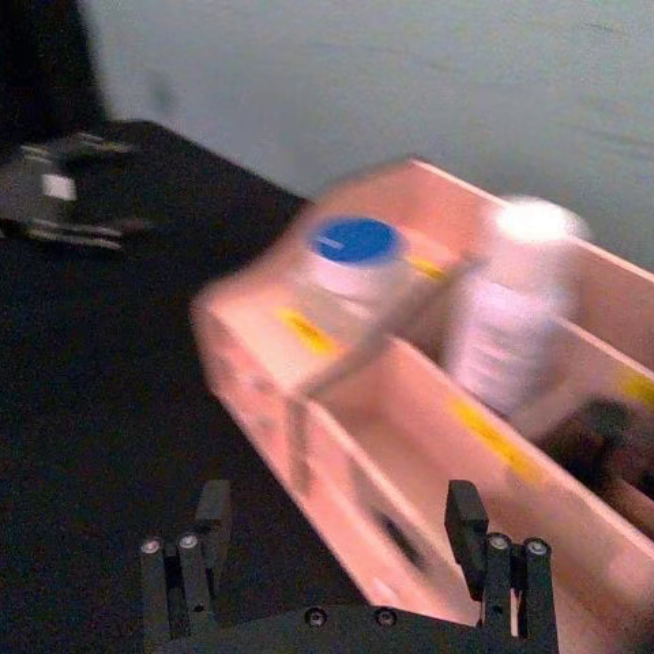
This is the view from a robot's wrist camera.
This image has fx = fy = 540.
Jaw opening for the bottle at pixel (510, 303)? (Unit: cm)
4.6 centimetres.
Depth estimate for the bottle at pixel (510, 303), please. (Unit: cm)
22.2 centimetres.
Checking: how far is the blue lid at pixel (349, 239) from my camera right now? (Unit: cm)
30.0 centimetres.
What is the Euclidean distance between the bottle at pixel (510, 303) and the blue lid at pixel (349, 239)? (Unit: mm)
107 millimetres.
